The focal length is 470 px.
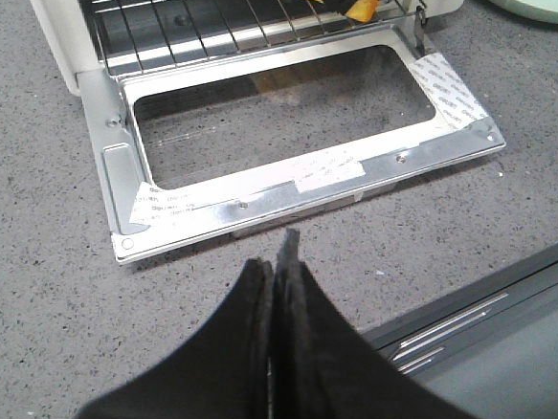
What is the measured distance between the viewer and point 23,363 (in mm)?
284

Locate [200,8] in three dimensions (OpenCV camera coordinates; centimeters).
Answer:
(-6.8, -17.4, 40.0)

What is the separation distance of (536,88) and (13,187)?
0.446m

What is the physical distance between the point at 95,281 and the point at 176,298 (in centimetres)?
5.5

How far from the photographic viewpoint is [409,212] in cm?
35.0

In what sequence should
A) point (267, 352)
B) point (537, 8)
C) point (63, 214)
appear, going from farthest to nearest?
point (537, 8) → point (63, 214) → point (267, 352)

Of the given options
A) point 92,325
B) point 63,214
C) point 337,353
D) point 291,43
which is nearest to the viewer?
point 337,353

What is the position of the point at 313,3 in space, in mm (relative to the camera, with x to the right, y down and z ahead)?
(31, -183, 410)

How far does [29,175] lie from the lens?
0.353 m

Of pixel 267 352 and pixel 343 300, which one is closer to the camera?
pixel 267 352

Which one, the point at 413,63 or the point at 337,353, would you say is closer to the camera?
the point at 337,353

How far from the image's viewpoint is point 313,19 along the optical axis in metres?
0.398

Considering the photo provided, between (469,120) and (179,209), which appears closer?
(179,209)

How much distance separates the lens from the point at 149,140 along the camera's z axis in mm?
375

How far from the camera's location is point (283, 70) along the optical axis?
0.424 m

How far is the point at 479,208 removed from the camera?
1.164 ft

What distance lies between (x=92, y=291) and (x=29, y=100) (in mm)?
187

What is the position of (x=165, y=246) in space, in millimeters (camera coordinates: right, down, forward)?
(-70, 23, 292)

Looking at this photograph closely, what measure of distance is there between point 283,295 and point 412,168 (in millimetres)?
242

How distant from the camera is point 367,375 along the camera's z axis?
71mm

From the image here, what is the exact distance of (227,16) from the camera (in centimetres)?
39.5

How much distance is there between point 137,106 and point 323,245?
7.75 inches

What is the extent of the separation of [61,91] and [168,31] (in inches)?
4.18
